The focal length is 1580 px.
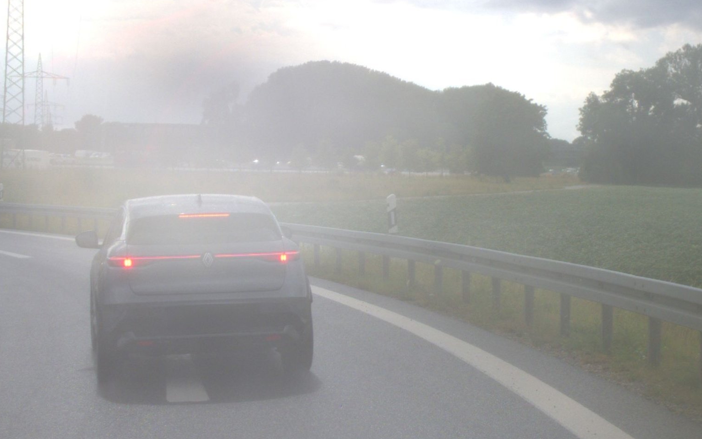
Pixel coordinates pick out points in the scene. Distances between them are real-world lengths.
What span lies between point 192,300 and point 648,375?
3694 millimetres

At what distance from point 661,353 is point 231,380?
144 inches

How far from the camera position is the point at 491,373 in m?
12.8

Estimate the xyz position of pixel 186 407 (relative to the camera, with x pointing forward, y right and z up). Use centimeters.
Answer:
(1174, -122, -138)

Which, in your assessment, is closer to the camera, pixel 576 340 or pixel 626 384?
pixel 626 384

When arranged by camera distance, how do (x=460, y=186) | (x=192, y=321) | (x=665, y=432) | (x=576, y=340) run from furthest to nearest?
(x=460, y=186), (x=576, y=340), (x=192, y=321), (x=665, y=432)

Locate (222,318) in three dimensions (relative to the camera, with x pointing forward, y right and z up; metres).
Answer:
(11.88, -0.97, -0.73)

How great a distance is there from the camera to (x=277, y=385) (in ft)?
39.0

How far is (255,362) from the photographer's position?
469 inches

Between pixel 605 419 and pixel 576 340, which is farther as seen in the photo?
pixel 576 340

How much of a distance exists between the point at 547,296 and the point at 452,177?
6.14m

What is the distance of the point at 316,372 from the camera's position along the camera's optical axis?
38.9ft

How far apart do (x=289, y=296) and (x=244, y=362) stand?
60 cm

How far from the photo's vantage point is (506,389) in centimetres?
1165

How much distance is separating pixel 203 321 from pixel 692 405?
11.9 feet

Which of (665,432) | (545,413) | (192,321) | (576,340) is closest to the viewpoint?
(665,432)

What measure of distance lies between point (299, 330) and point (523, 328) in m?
5.16

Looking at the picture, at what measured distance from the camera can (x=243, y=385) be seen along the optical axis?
11.9m

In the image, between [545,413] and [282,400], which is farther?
[282,400]

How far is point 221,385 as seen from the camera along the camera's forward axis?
38.8ft

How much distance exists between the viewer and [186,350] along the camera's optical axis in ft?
38.7

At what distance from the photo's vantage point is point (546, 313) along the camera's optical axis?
667 inches

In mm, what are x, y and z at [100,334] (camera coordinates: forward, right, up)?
(11708, -1848, -845)
